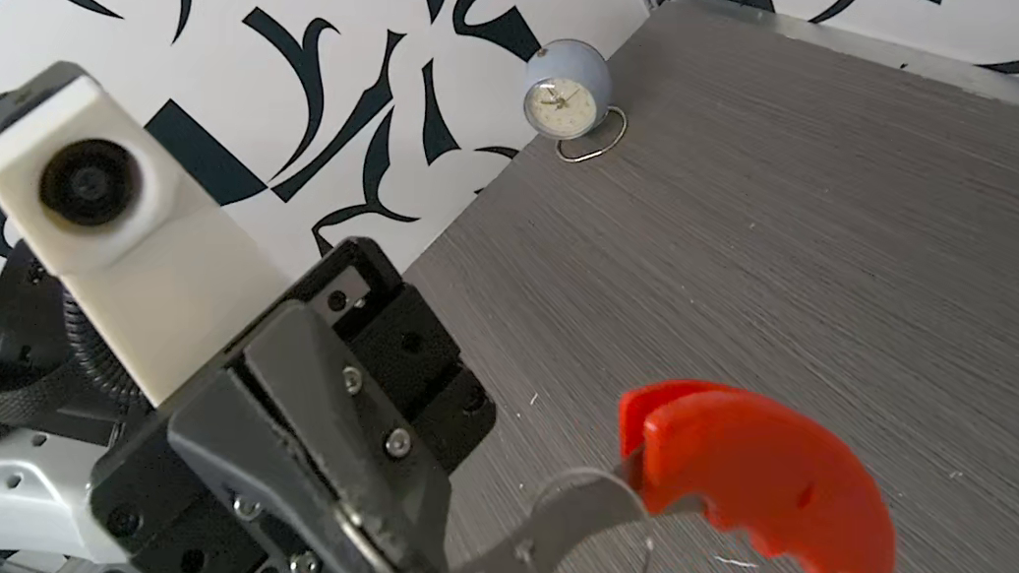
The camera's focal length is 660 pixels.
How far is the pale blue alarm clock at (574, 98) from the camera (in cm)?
61.7
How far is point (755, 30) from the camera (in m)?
0.625
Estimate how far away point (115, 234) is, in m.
0.153
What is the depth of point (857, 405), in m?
0.404
